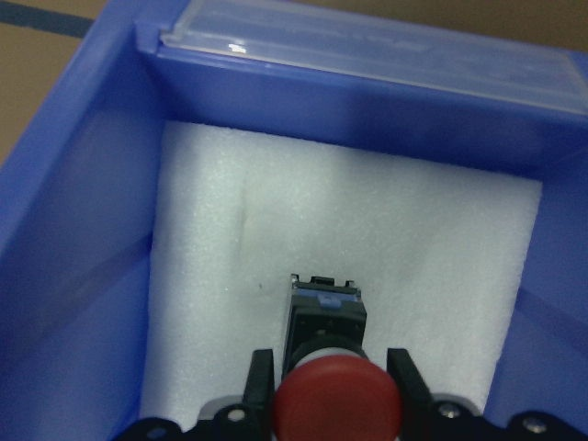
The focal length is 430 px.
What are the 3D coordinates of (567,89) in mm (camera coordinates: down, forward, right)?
(-49, 156, 99)

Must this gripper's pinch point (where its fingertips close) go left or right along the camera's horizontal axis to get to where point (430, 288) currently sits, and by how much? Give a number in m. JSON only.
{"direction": "right", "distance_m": 0.050}

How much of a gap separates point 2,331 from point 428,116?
14.9 centimetres

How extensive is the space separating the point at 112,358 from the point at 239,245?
0.068 metres

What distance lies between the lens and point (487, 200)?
19.4 centimetres

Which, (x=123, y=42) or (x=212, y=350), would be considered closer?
(x=123, y=42)

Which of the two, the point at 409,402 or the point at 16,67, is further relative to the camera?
the point at 16,67

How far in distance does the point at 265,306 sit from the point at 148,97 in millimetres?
102

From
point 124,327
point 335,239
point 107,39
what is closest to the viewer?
point 107,39

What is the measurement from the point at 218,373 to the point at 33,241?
12.0cm

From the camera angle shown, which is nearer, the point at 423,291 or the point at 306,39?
the point at 306,39

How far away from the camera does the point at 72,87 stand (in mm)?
122

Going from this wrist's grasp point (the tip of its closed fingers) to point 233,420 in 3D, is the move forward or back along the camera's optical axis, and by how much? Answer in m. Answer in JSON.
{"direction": "back", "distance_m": 0.052}

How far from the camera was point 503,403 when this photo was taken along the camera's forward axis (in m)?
0.199

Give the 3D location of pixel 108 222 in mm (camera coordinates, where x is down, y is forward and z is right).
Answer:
(0, 146, -64)

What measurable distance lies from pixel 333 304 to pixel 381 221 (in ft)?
0.164

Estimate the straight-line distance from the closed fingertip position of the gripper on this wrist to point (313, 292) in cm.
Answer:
3.2

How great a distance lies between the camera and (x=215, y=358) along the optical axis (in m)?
0.199

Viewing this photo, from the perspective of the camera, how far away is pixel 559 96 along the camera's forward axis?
15.4 centimetres

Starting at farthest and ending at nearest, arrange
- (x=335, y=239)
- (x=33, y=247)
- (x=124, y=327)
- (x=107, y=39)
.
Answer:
(x=335, y=239) > (x=124, y=327) > (x=107, y=39) > (x=33, y=247)

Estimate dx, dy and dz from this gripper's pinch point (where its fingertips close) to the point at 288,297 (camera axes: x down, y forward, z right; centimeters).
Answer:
(-2.4, 3.0, -1.6)

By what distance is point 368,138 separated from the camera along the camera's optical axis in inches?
7.08

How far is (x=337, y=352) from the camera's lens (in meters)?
0.134

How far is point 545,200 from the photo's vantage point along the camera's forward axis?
191 mm

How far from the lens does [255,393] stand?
12.0cm

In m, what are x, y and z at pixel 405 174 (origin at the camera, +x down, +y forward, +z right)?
(-0.022, 0.191, 0.049)

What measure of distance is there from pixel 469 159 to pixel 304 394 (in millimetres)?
126
